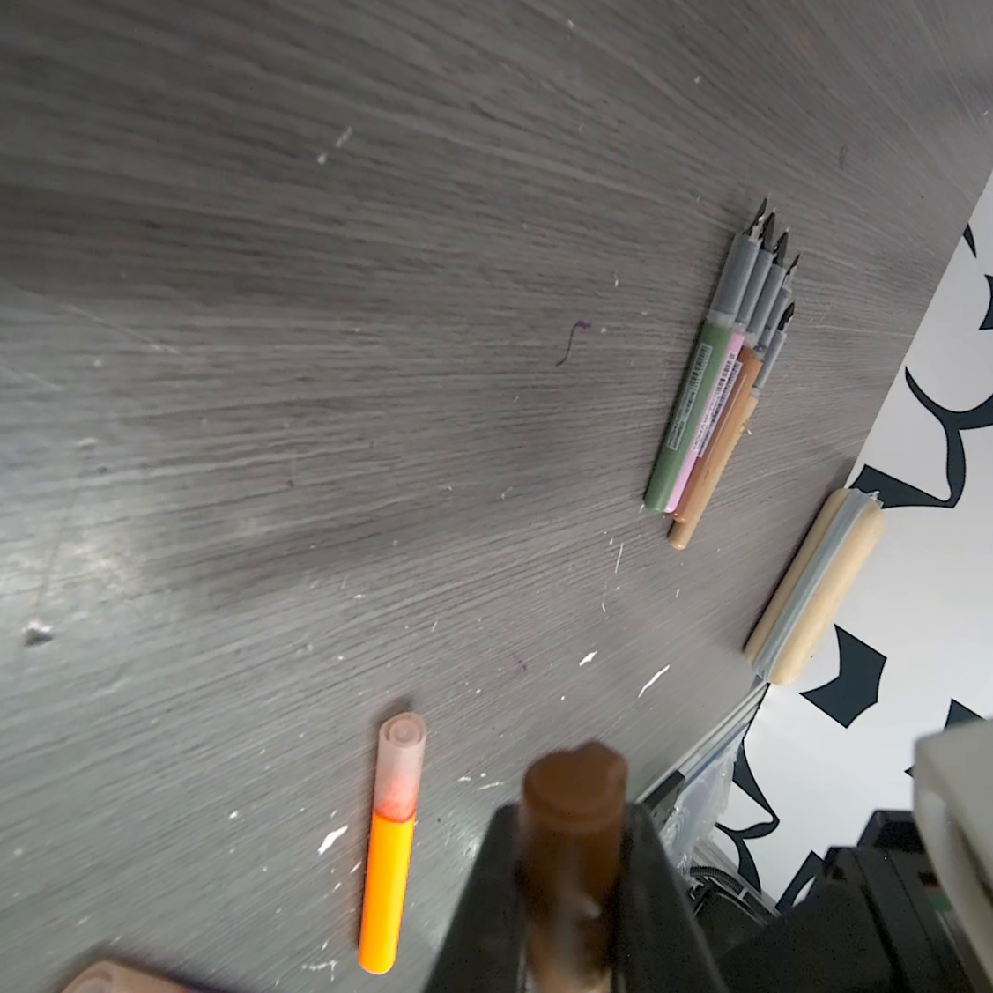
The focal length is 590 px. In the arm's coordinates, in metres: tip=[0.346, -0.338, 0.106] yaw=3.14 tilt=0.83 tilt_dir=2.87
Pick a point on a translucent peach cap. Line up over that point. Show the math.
Translucent peach cap: pixel (404, 729)
Spot straight below the gripper: (281, 558)
Error right in the picture ≈ 0.017 m
Error up in the picture ≈ -0.083 m
Picture right, in the arm's axes = (cos(yaw), sin(yaw)) = (cos(3.14), sin(3.14)) = (-1.000, 0.002)
Picture up, in the arm's axes = (-sin(yaw), cos(yaw)) = (-0.002, -1.000)
Move = error right × picture right + error up × picture up = 0.017 × (-1.000, 0.002) + (-0.083) × (-0.002, -1.000) = (-0.017, 0.083) m
New position = tip + move = (0.346, -0.338) + (-0.017, 0.083) = (0.329, -0.255) m
Length of the move = √((-0.017)² + 0.083²) = 0.085 m
Lined up before the move (within 0.02 m)? 0.085 ≥ 0.02, so no
